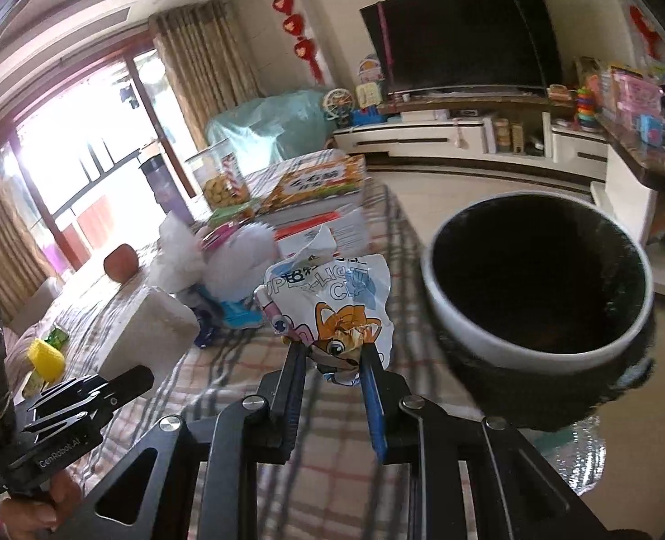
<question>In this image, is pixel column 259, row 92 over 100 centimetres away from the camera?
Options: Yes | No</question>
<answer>Yes</answer>
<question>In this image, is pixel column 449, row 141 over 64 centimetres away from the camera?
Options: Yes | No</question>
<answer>Yes</answer>
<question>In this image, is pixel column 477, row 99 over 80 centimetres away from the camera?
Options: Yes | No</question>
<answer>Yes</answer>
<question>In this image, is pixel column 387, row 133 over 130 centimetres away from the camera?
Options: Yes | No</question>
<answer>Yes</answer>
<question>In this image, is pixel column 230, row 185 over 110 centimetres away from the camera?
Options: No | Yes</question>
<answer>No</answer>
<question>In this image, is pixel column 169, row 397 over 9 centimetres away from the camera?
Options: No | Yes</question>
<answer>Yes</answer>
